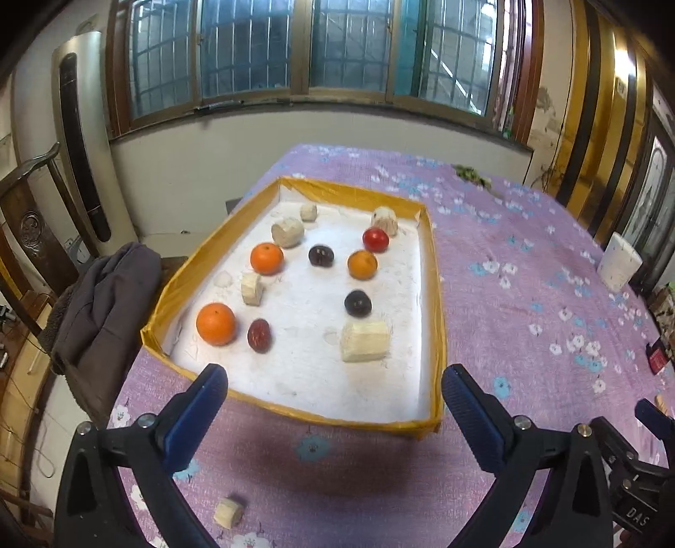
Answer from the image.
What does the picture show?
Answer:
A robot gripper is open in front of a yellow-edged tray of small fruits and pale chunks, on a table with a purple floral cloth.
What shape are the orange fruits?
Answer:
Round
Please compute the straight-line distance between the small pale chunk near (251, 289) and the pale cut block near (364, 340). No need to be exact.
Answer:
Roughly 11 centimeters.
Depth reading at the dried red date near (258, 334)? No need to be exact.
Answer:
Roughly 20 centimeters.
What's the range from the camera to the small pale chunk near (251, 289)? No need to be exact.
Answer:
Roughly 22 centimeters.
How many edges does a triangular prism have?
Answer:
A triangular prism has nine edges.
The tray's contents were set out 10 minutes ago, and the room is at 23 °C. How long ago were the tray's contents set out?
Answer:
They were set out 10 minutes ago.
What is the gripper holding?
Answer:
Nothing
